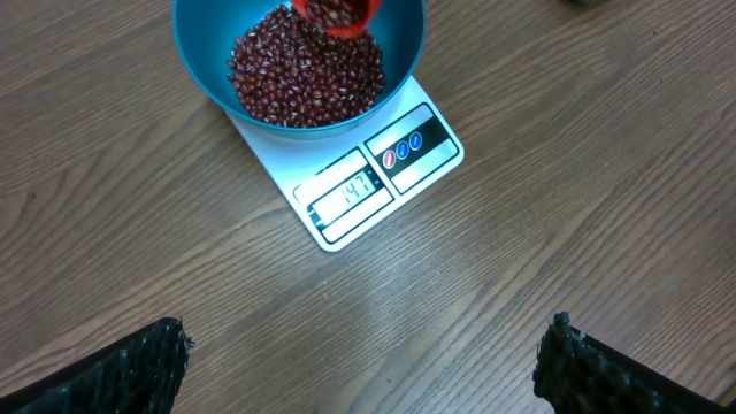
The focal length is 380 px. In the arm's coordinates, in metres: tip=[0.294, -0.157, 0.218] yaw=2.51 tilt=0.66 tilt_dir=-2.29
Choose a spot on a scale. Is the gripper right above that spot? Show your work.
Scale: at (380, 190)
Going straight down, the gripper lands at: (348, 301)
Offset right in the picture ~ 0.024 m
Offset up in the picture ~ 0.093 m
Picture right, in the arm's axes = (cos(yaw), sin(yaw)) = (cos(2.51), sin(2.51)) = (-0.807, 0.590)
Picture up, in the arm's axes = (-sin(yaw), cos(yaw)) = (-0.590, -0.807)
Move = offset right * picture right + offset up * picture up = 0.024 * (-0.807, 0.590) + 0.093 * (-0.590, -0.807) = (-0.074, -0.061) m
Target = tip + move = (0.294, -0.157) + (-0.074, -0.061) = (0.220, -0.218) m
Length of the move = sqrt((-0.074)**2 + (-0.061)**2) = 0.096 m
Lined up (within 0.02 m)? 0.096 >= 0.02, so no
